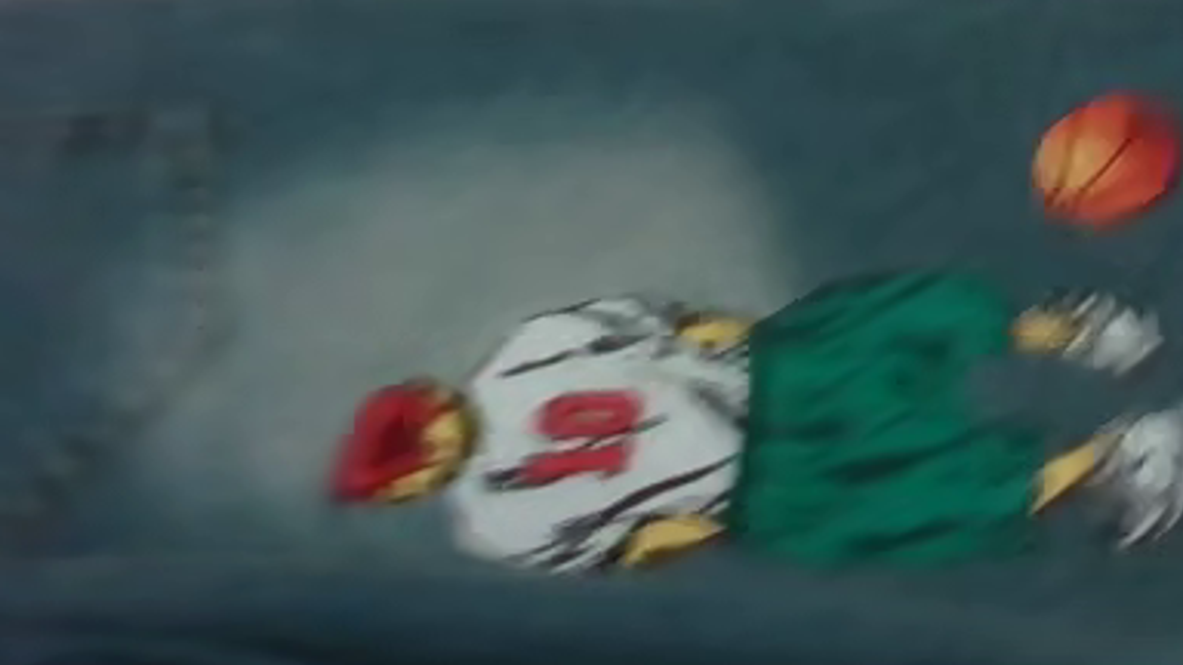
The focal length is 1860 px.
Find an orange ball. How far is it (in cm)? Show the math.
Location: (1110, 161)
Edges: (1039, 198), (1171, 125)
Apparent span = √((1171 - 1039)² + (198 - 125)²) = 151 px
True span ≈ 2.8 cm
Depth = focal length · true span / apparent span = 1860 · 2.8 / 151 = 34.5 cm
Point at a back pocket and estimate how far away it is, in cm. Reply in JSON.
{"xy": [13, 272], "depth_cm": 41.6}
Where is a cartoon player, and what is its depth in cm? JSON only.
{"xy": [630, 432], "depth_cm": 34.9}
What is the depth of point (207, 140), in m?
0.423
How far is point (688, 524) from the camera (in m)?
0.333
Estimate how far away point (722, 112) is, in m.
0.385
